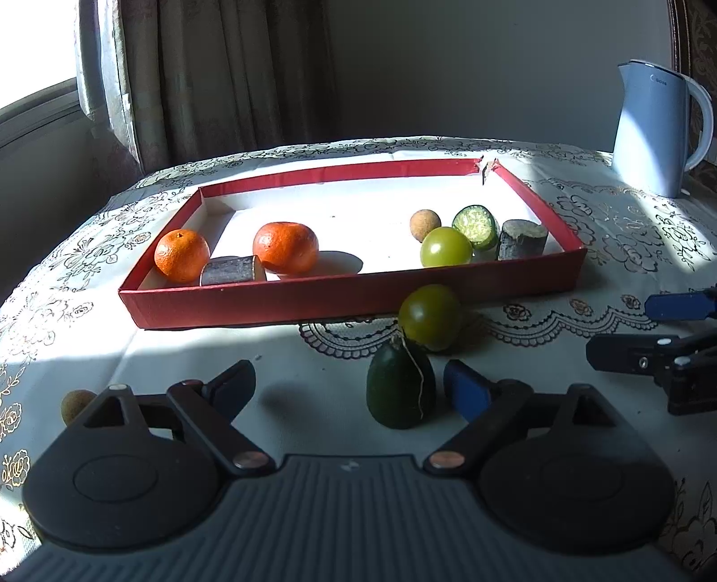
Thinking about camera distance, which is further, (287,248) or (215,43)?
(215,43)

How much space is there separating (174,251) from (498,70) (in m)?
1.227

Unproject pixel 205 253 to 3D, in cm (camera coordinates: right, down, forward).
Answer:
(-10.7, -2.3, 23.3)

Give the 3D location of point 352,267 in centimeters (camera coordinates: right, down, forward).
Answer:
(0.2, -1.1, 23.8)

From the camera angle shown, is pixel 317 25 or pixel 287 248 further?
pixel 317 25

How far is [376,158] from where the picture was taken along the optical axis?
0.452m

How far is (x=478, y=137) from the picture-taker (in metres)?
1.100

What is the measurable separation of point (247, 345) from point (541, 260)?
18.1 centimetres

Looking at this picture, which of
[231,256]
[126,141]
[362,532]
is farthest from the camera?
[126,141]

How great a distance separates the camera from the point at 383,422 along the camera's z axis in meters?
0.137

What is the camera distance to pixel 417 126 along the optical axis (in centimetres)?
114.5

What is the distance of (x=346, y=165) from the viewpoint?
0.327 metres

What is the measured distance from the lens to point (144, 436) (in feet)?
0.198

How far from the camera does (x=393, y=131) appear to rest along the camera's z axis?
1183 millimetres

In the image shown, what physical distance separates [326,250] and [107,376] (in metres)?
0.184

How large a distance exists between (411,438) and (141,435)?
10.8 cm

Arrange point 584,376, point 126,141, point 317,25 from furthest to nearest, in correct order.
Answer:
1. point 317,25
2. point 126,141
3. point 584,376

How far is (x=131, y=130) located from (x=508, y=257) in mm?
713

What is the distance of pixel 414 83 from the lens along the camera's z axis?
1.055 metres

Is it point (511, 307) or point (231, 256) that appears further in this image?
point (231, 256)

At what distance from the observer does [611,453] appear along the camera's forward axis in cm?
4.8

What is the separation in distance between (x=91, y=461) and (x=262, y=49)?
3.304 ft

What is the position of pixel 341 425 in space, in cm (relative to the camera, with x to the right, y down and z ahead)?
(-0.4, 6.4, 14.0)
